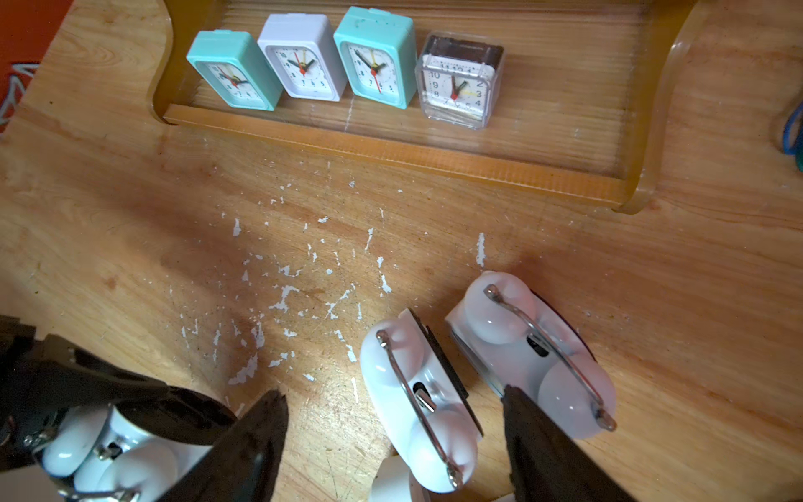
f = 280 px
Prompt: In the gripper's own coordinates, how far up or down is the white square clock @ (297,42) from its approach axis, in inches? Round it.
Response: up by 5 in

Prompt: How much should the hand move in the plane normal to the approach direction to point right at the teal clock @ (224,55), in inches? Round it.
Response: left by 6 in, up by 5 in

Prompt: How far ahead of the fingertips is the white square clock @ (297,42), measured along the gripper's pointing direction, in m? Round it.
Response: approx. 0.22 m

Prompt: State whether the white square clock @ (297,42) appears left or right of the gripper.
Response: left

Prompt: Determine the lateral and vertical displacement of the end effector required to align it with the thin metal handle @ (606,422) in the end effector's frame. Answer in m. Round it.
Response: right by 0.09 m, down by 0.03 m

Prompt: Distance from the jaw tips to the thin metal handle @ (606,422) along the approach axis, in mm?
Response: approx. 15 mm

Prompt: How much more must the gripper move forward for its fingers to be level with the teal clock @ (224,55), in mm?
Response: approx. 229 mm

